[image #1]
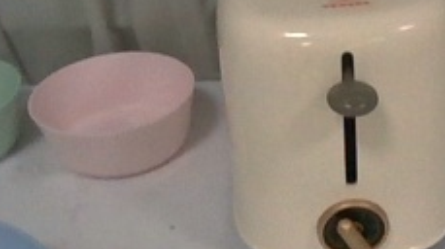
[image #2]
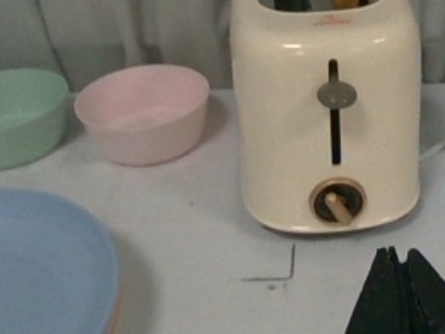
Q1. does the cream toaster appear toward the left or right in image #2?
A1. Right

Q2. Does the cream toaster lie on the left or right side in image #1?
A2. Right

